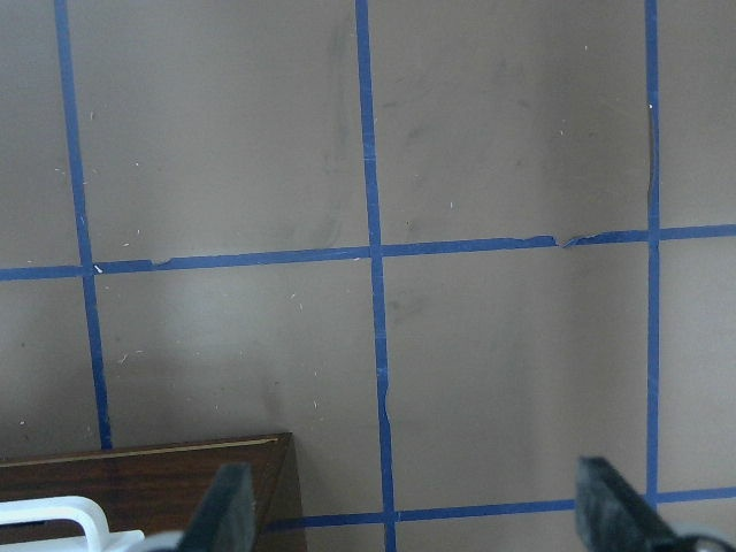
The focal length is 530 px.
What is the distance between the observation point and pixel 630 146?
1.468 ft

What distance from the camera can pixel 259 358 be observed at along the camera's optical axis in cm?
46.3

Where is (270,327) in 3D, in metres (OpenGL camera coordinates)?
(-0.085, -0.042, -0.460)

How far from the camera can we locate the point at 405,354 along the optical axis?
46.4cm

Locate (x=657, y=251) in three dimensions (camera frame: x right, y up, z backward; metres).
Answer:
(0.247, 0.023, -0.458)

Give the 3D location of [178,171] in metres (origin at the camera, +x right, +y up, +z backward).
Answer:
(-0.158, 0.088, -0.443)

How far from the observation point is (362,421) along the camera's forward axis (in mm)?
471

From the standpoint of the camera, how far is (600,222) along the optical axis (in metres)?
0.454

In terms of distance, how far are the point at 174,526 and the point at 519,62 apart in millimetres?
445

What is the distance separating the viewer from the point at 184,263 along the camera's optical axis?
0.452 m

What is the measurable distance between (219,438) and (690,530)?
43.8cm

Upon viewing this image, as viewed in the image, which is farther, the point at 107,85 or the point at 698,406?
the point at 698,406

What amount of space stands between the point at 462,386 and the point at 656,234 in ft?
0.693

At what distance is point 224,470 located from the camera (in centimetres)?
14.0

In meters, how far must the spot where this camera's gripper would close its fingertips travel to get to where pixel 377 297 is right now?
0.301

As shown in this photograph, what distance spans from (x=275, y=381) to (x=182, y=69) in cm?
27.1

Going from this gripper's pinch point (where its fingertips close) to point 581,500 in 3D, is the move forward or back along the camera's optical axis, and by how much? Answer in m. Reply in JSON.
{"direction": "back", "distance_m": 0.019}

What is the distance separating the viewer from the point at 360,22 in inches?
17.02

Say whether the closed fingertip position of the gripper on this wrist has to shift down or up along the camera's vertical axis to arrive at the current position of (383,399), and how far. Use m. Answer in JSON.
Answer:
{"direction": "down", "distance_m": 0.049}

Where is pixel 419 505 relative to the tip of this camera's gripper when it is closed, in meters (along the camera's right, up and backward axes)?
(0.032, -0.147, -0.320)

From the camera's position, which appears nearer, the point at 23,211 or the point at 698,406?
the point at 23,211

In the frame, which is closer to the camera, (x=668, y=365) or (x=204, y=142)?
(x=204, y=142)

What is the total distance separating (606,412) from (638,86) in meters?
0.280

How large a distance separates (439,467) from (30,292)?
0.385m

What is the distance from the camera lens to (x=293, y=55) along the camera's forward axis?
0.434 metres
